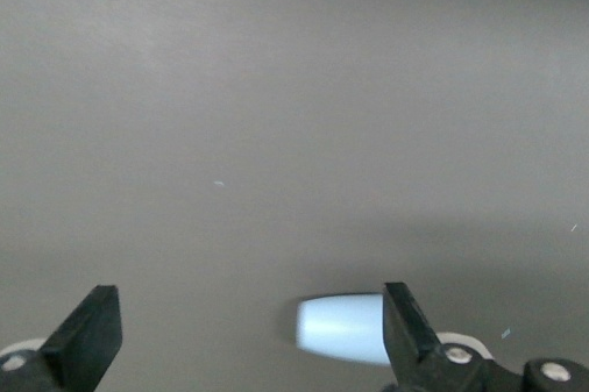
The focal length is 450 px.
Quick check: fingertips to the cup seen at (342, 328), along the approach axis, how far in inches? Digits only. 13.5
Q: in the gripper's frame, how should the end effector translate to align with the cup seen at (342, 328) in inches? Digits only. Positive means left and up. [-3.2, -7.2]
